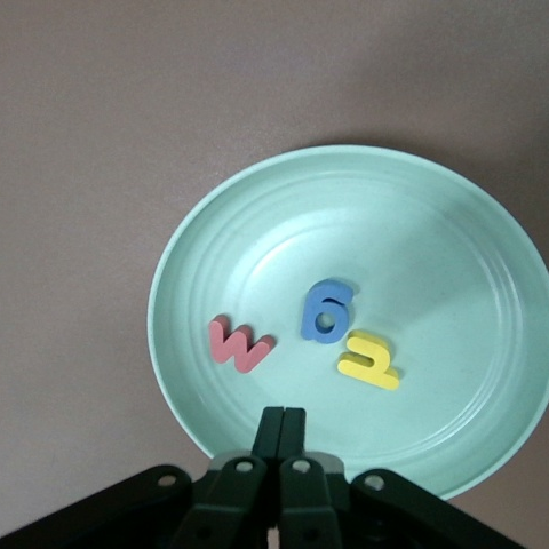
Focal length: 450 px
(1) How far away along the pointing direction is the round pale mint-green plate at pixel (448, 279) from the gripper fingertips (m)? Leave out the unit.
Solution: 0.059
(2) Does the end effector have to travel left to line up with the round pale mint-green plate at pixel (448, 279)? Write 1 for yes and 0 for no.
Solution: 0
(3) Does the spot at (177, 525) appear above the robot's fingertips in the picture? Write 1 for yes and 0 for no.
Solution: 0
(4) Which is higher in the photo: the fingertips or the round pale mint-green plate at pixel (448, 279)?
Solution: the round pale mint-green plate at pixel (448, 279)
